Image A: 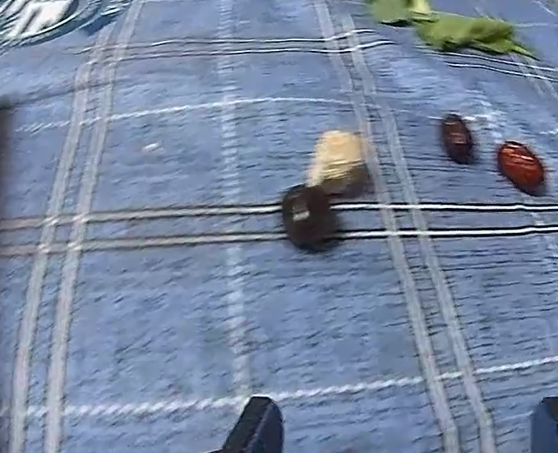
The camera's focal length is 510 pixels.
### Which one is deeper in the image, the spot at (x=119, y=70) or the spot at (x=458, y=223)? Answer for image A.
The spot at (x=119, y=70)

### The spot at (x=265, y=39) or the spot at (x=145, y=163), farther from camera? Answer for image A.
The spot at (x=265, y=39)

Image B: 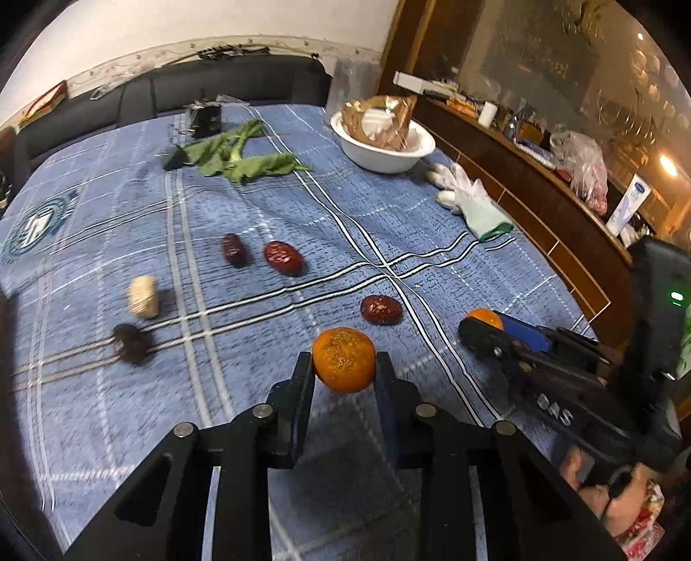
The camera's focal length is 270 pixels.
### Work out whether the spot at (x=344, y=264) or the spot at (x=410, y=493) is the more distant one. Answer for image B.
The spot at (x=344, y=264)

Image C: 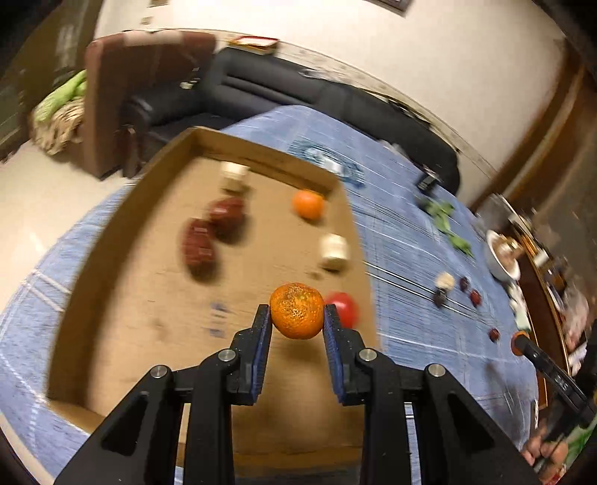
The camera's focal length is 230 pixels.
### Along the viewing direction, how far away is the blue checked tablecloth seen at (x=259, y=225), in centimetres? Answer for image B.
21.4 cm

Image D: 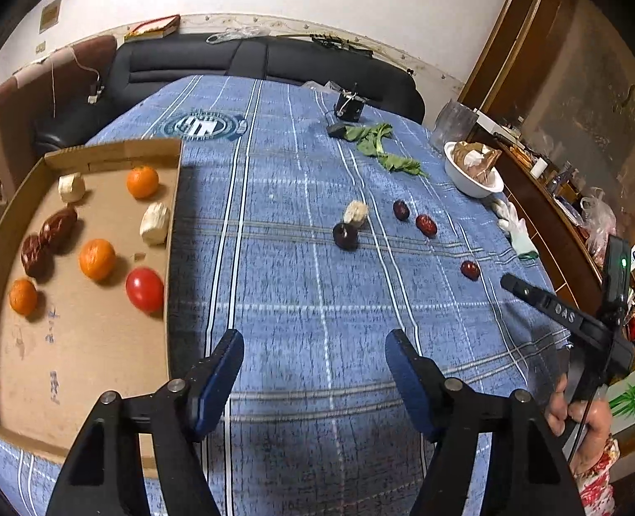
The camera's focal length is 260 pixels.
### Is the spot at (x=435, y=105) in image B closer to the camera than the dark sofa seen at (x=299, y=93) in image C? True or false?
True

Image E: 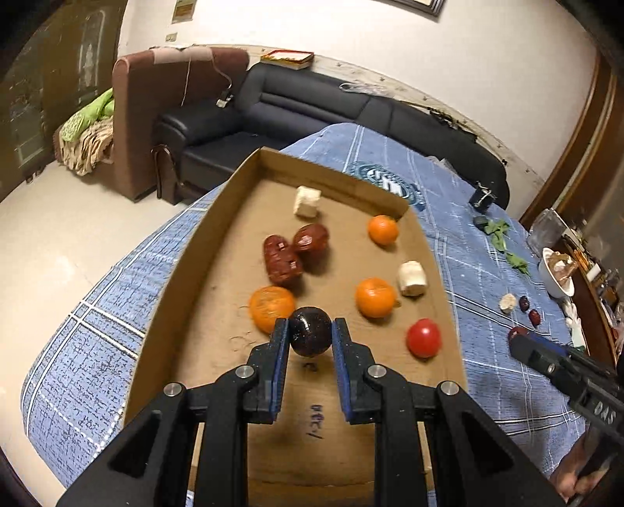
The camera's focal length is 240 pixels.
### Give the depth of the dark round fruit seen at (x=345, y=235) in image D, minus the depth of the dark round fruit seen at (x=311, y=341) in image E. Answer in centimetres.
12.8 cm

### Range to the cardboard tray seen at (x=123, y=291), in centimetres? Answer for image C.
12.9 cm

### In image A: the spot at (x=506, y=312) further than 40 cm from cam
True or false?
False

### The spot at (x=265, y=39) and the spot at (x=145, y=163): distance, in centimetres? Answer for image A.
13.5 cm

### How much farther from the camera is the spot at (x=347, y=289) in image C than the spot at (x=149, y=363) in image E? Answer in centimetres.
11.0 cm

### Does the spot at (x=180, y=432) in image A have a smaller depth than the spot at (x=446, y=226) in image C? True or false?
True

